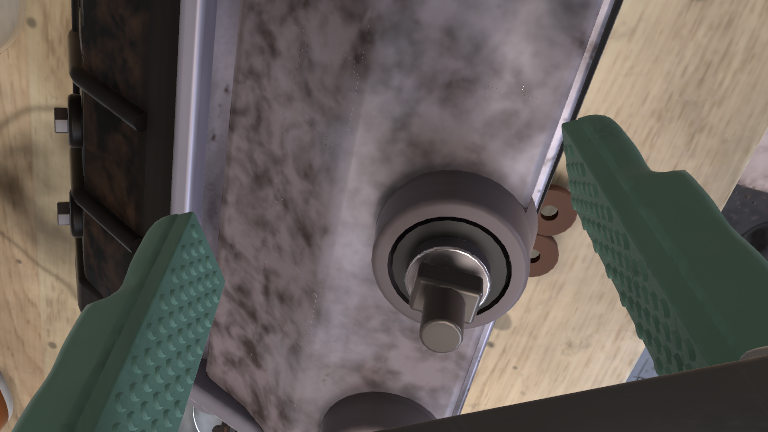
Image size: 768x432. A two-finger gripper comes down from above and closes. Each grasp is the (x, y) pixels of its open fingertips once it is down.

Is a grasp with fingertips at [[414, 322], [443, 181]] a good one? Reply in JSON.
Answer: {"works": true}

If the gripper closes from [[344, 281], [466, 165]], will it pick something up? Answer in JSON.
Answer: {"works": false, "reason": "slips"}

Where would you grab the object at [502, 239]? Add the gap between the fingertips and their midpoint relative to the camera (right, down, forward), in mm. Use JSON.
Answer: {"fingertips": [[418, 339], [490, 174]], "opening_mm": 62, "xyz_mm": [20, 14, 204]}

